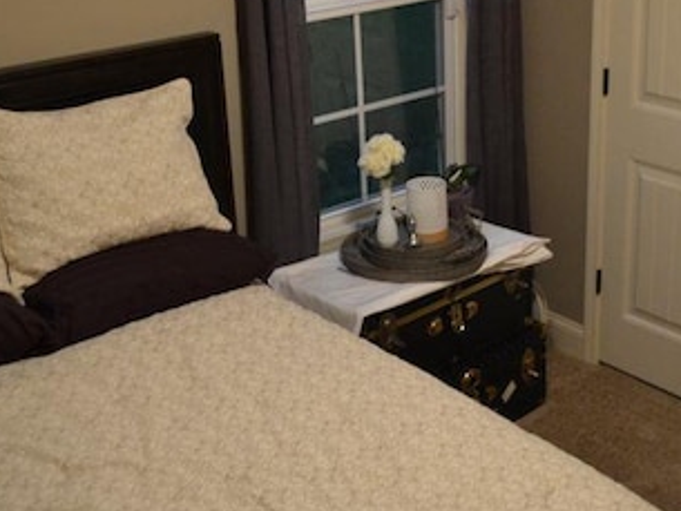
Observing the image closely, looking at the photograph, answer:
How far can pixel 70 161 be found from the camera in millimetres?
2697

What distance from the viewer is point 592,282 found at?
148 inches

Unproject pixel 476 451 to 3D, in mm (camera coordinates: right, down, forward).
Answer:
(261, 373, 2125)

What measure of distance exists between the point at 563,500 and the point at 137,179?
1.36 m

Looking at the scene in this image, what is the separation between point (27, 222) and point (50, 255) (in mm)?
94

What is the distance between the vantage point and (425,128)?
149 inches

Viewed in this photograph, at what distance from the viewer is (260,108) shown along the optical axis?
3121 mm

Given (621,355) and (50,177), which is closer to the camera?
(50,177)

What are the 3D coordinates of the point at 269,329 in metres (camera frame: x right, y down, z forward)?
(-0.16, 0.17, 2.64)

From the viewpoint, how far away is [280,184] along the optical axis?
3225mm

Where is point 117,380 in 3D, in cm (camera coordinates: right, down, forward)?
(-47, 26, 245)

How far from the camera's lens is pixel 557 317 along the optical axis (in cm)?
395

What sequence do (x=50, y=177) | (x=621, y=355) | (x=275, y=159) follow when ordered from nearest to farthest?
(x=50, y=177) < (x=275, y=159) < (x=621, y=355)

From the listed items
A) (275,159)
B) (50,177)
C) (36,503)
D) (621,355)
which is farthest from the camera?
(621,355)

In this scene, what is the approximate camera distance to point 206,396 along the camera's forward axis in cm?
238

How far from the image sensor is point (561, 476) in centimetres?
204

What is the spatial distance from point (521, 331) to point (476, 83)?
839 mm

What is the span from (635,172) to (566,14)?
566mm

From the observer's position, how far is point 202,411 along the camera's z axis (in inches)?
91.8

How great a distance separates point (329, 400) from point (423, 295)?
2.69 feet

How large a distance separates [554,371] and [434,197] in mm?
986

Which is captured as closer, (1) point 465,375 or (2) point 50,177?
(2) point 50,177
